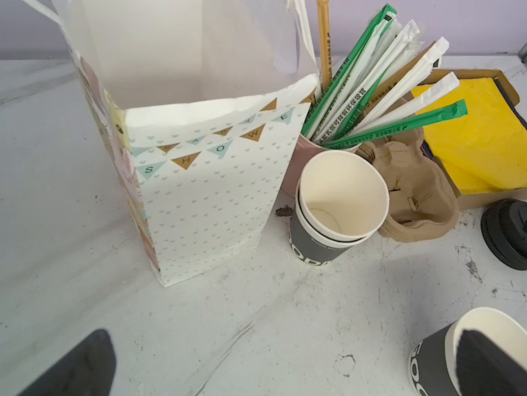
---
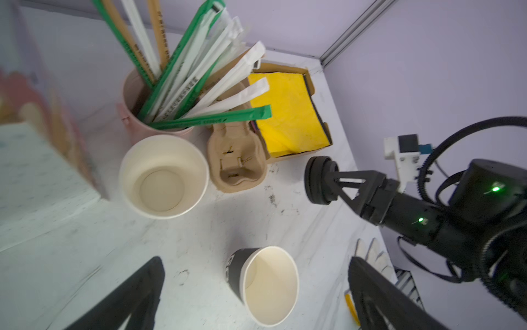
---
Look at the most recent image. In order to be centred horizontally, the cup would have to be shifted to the right.
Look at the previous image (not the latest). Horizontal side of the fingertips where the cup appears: right
